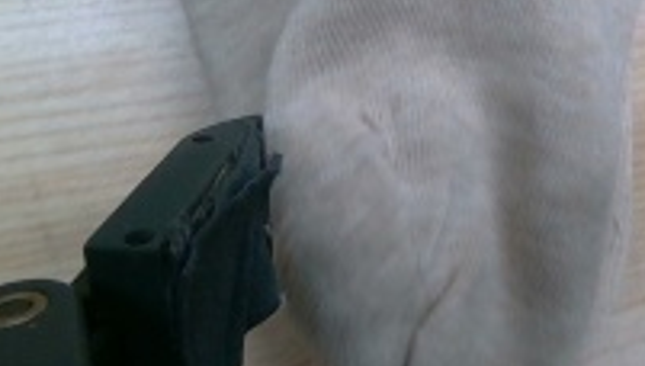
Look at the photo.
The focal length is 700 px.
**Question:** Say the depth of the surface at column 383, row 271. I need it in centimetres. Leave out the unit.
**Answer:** 10.4

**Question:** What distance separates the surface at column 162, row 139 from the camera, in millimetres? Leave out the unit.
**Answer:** 139

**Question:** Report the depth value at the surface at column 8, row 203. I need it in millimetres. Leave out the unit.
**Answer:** 139

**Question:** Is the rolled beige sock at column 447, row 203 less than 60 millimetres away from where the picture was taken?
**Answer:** Nope.

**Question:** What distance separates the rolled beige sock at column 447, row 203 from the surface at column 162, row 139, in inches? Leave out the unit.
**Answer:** 2.3

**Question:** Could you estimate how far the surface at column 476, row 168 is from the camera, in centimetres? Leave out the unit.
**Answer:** 11.5

